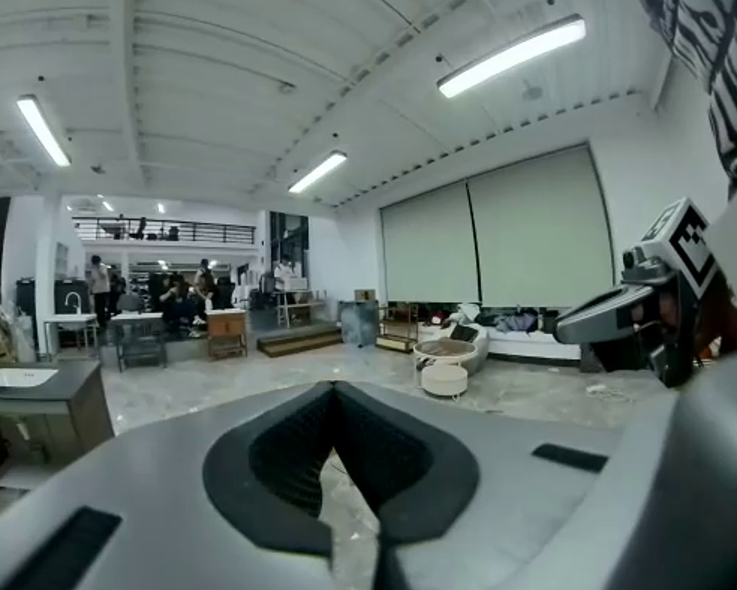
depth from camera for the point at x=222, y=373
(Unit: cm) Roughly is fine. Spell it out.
two hundred fifty-one centimetres
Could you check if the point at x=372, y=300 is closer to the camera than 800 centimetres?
yes
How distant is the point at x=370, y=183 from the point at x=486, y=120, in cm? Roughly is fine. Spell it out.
two hundred seventeen centimetres
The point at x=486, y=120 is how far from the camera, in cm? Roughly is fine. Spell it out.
two hundred fourteen centimetres
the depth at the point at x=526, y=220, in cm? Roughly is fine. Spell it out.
two hundred seventy-three centimetres
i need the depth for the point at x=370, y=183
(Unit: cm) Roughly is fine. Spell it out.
three hundred eighty-one centimetres
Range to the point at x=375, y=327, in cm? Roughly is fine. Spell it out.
four hundred eleven centimetres
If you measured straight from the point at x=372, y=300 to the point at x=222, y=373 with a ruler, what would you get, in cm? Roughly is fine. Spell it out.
two hundred eighty-three centimetres
